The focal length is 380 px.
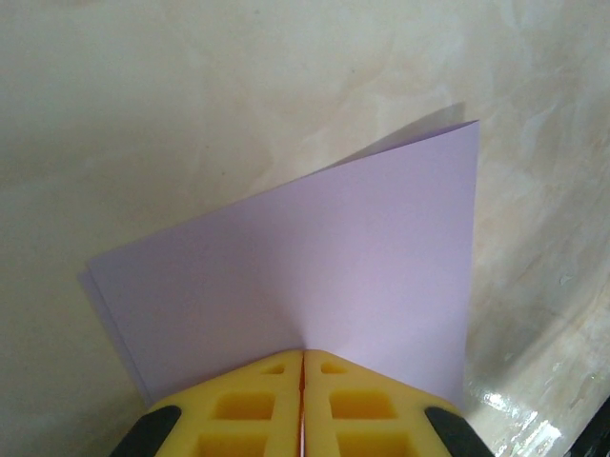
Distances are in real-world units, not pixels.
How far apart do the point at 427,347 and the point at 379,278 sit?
44mm

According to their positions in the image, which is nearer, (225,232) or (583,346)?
(225,232)

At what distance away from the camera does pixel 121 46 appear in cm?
5.3

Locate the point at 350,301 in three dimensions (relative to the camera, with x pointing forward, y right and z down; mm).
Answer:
(98, 13, 18)

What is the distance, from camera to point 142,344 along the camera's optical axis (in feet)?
0.22

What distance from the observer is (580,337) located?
0.24m

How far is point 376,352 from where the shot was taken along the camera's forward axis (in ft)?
0.37

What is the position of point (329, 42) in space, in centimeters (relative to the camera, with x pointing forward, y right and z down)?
(7.2, 0.6, -3.7)

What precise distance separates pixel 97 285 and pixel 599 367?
38.2cm

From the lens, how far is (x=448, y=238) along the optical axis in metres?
0.12

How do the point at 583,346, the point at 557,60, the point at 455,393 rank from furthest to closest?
1. the point at 583,346
2. the point at 455,393
3. the point at 557,60

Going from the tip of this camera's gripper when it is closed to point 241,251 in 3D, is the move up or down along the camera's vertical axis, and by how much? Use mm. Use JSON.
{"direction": "up", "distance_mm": 30}

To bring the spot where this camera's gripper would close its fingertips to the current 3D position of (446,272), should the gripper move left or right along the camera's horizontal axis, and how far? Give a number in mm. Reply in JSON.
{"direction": "right", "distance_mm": 47}

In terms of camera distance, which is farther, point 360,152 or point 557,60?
point 557,60

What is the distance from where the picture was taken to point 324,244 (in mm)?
87

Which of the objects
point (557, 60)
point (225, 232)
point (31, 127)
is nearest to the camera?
point (31, 127)

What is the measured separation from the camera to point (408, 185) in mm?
98

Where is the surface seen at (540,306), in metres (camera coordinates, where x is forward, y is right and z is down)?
(0.181, 0.118, 0.036)

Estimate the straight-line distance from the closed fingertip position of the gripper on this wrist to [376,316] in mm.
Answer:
27

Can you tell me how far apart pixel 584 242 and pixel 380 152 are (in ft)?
0.55

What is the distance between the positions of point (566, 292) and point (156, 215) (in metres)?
0.22

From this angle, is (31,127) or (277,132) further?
(277,132)

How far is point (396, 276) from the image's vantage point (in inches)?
4.18

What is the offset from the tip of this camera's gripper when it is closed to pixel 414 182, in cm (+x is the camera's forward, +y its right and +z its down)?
(0.5, 3.0, -4.7)

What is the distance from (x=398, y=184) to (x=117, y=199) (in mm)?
66

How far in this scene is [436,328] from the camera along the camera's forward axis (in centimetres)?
12.8
